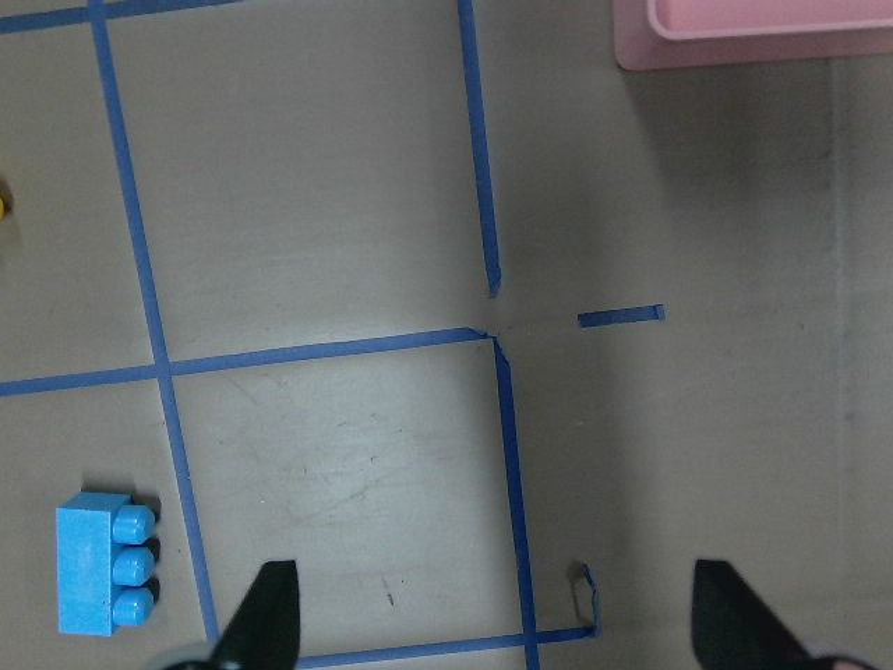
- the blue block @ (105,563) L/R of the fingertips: Left.
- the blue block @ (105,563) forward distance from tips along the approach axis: 274 millimeters.
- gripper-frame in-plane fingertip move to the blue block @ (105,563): Left 255 millimeters and down 132 millimeters.
